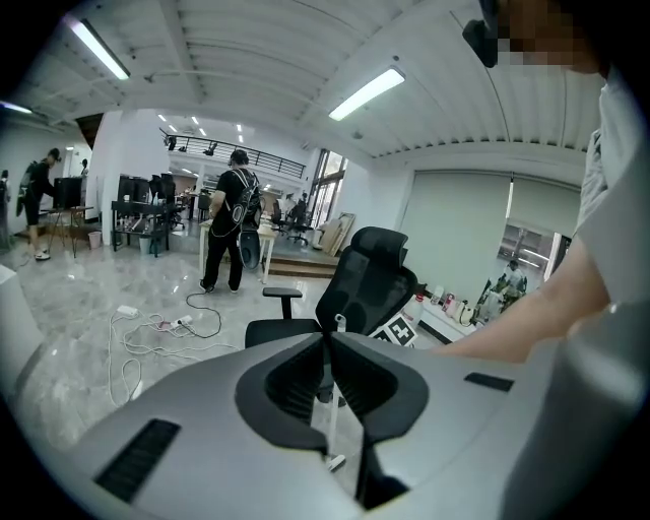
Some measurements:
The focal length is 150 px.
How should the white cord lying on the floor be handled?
Pick it up gently and coil it loosely, without yanking it from whatever it is plugged into.
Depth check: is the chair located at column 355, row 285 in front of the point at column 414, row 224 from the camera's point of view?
Yes
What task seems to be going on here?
Setting up or testing robot equipment in an office
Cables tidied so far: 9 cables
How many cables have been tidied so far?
So far, 9 cables have been tidied.
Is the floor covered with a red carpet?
No, the floor is a shiny, light grey marbled surface.
